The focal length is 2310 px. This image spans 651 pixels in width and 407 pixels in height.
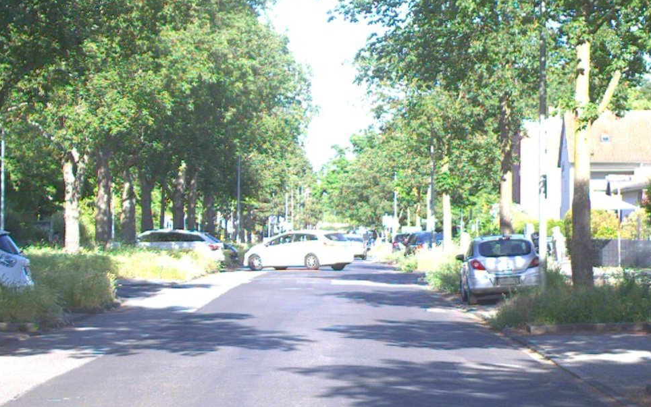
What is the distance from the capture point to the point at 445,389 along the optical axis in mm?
23226

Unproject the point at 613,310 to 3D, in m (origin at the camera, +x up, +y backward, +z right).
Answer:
(-1.65, -35.89, 4.47)

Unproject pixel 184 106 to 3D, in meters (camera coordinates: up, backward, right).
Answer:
(3.04, -73.07, -4.46)

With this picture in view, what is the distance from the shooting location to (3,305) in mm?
34643

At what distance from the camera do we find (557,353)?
31.0 metres

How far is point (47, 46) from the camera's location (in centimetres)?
4316

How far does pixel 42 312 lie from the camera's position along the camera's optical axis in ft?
115

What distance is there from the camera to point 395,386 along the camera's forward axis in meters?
23.2

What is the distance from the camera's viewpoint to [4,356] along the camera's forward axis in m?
28.7

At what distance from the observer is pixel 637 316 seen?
35.4m

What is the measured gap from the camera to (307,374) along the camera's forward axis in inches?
957

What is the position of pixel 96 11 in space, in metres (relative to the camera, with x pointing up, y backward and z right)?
(3.48, -42.41, -4.20)
